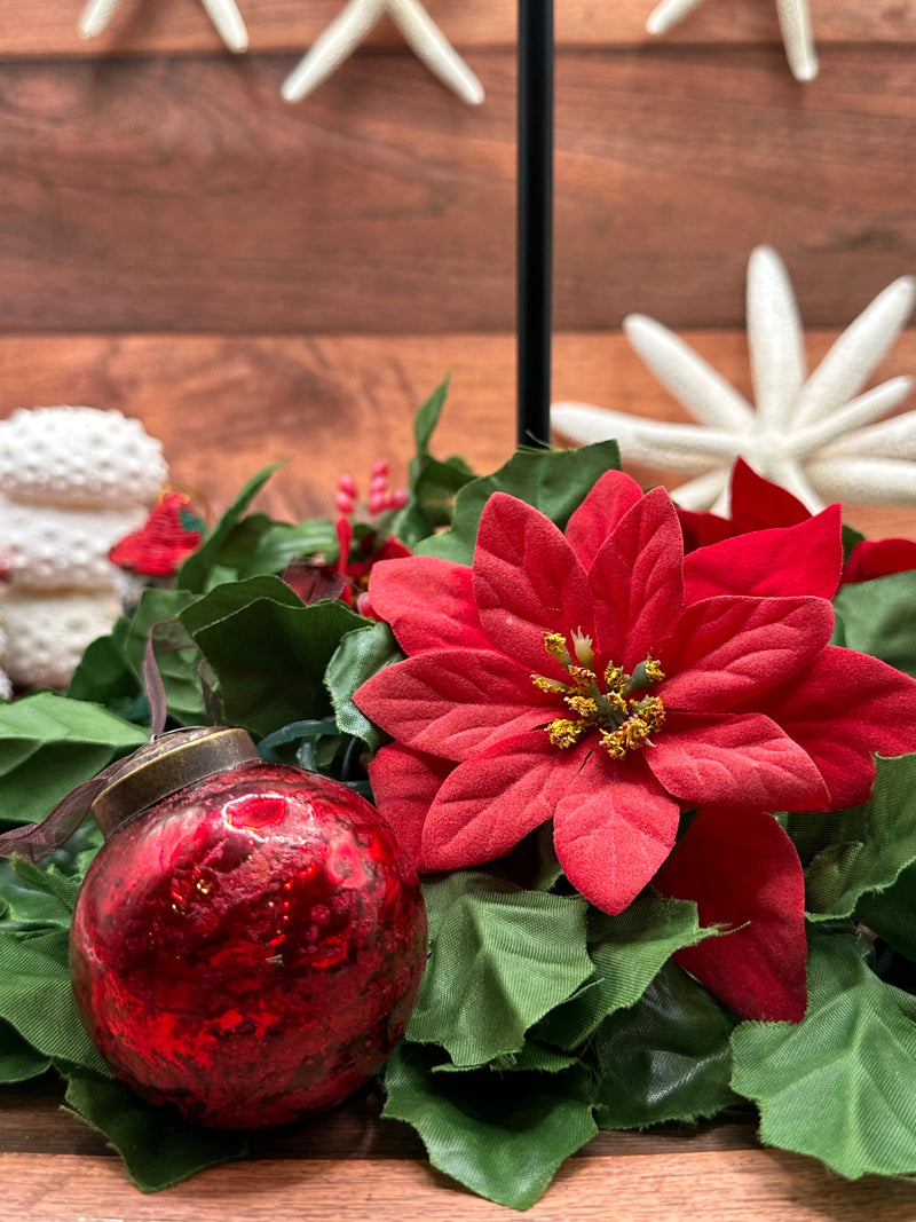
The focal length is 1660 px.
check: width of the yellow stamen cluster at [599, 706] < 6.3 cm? Yes
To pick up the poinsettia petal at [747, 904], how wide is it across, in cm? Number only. 3.1
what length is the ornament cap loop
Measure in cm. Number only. 3.7
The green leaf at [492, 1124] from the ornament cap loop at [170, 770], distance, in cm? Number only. 10.1
